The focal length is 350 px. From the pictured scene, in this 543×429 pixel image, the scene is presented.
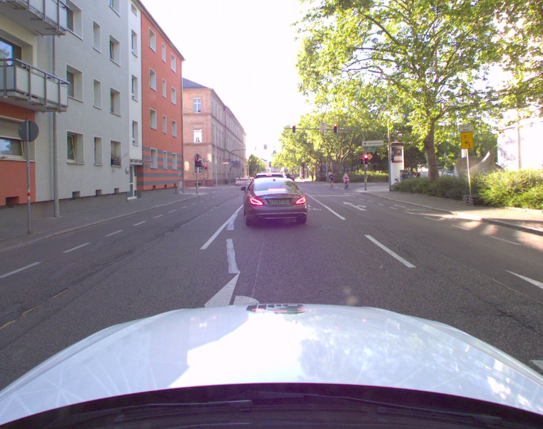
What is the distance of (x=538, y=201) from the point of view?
11739 mm

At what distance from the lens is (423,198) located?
62.0ft

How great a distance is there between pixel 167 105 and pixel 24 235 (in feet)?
63.3

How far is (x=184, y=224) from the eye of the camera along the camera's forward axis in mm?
11576

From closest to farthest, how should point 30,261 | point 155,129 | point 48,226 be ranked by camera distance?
1. point 30,261
2. point 48,226
3. point 155,129

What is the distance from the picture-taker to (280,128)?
242ft

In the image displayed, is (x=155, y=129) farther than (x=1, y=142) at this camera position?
Yes

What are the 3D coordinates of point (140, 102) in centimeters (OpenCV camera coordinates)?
(-840, -707, 2143)

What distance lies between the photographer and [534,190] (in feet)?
38.9

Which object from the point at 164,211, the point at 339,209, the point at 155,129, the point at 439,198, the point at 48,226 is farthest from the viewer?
the point at 155,129

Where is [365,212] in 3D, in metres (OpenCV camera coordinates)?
(3.72, -0.13, 13.80)

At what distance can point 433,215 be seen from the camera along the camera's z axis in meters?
12.8

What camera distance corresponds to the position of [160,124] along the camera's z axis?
25157 millimetres

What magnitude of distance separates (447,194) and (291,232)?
12.2 m

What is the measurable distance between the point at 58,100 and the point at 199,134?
1466 inches

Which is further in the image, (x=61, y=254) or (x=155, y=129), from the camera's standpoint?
(x=155, y=129)

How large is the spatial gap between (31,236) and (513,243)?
12010 millimetres

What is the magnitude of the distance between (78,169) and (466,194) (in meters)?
17.3

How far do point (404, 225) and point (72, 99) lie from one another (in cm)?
1393

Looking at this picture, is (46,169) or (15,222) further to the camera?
(46,169)

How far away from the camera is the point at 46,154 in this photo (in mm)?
12696

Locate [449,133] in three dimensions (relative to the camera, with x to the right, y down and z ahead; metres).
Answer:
(13.45, -6.09, 25.73)

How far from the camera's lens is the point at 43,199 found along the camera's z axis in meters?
12.7
